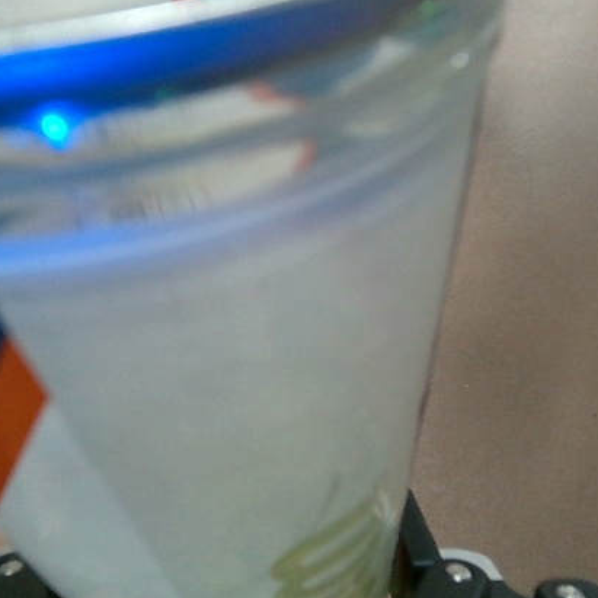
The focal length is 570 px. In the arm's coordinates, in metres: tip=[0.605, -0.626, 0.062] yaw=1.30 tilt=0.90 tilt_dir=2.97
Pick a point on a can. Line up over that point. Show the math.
Can: at (197, 326)
Spot straight below the gripper: (251, 530)
Gap right in the picture: about 0.013 m (measured in the arm's xy plane; from this camera angle, the point appears left of the landing spot)
Gap up in the picture: about -0.019 m (measured in the arm's xy plane; from this camera angle, the point appears above the landing spot)
Picture right, in the arm's axes = (cos(yaw), sin(yaw)) = (cos(1.30), sin(1.30)) = (0.267, 0.964)
Picture up, in the arm's axes = (-sin(yaw), cos(yaw)) = (-0.964, 0.267)
Move = gap right * picture right + gap up * picture up = 0.013 * (0.267, 0.964) + (-0.019) * (-0.964, 0.267) = (0.022, 0.007) m
Goal = tip + move = (0.605, -0.626) + (0.022, 0.007) = (0.627, -0.619) m
Distance to move = sqrt(0.022^2 + 0.007^2) = 0.023 m
Already lined up (within 0.02 m)? 0.023 >= 0.02, so no
